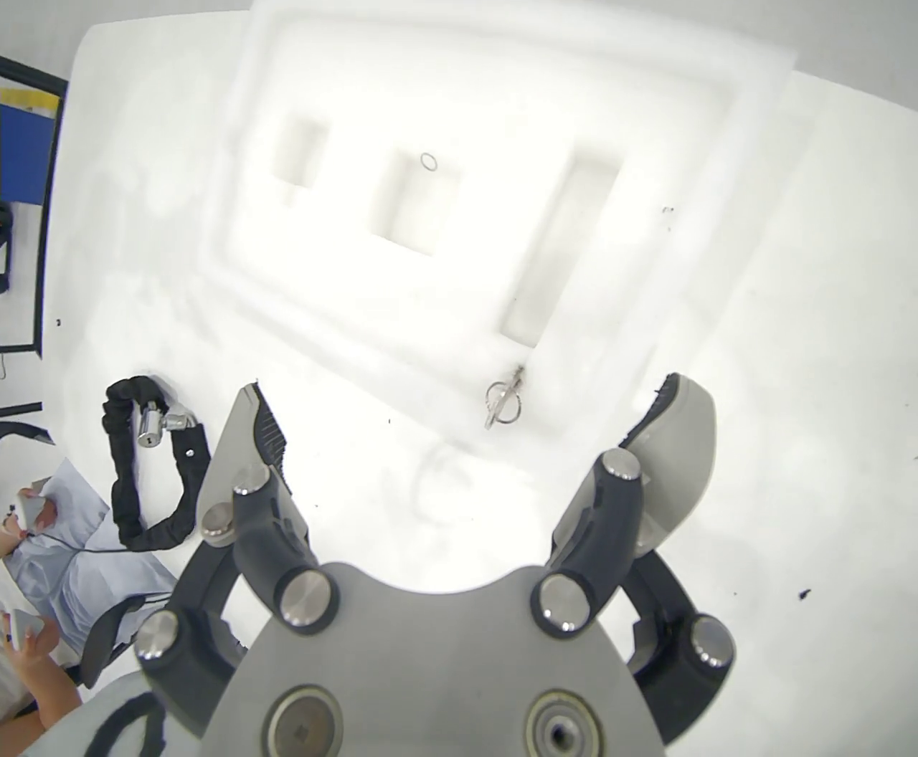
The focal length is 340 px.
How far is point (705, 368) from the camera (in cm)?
17.5
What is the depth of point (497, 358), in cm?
18.3
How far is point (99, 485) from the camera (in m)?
0.440
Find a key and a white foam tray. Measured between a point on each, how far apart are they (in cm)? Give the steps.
Key: at (503, 405), depth ≈ 18.0 cm
White foam tray: at (666, 94), depth ≈ 14.1 cm
Offset across the image ≈ 15.6 cm
Depth offset = 18.0 - 14.1 = 3.9 cm
Total distance = sqrt(offset across the image^2 + depth offset^2) = sqrt(15.6^2 + 3.9^2) = 16.1 cm
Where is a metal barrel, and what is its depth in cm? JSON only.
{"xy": [150, 423], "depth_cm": 31.1}
